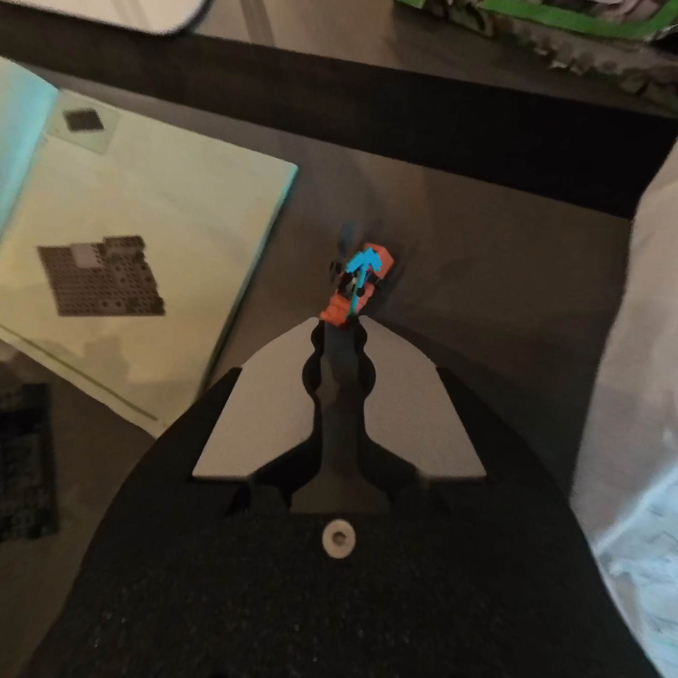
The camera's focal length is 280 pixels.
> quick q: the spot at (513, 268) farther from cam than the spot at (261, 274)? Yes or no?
No
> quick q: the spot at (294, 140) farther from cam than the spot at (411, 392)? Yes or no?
Yes
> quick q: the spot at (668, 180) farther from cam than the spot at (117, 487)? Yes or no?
No
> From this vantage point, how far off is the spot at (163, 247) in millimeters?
178
